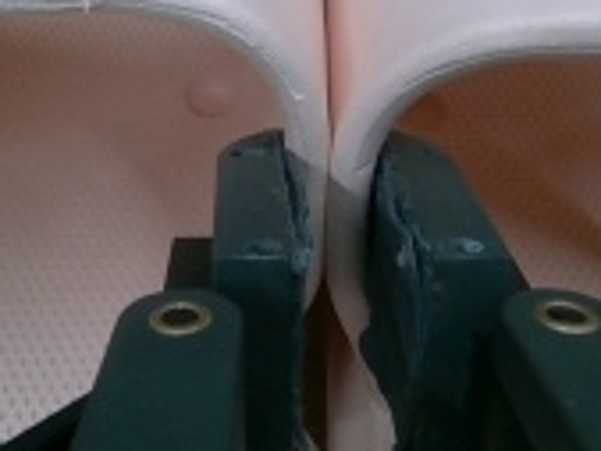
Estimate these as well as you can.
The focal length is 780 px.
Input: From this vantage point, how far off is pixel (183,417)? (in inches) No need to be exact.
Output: 2
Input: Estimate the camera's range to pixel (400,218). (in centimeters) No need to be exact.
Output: 8
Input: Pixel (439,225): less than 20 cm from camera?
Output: yes
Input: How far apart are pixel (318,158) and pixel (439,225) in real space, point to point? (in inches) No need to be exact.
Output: 1
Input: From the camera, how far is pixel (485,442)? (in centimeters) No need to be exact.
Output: 8
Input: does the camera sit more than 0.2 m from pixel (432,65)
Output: no
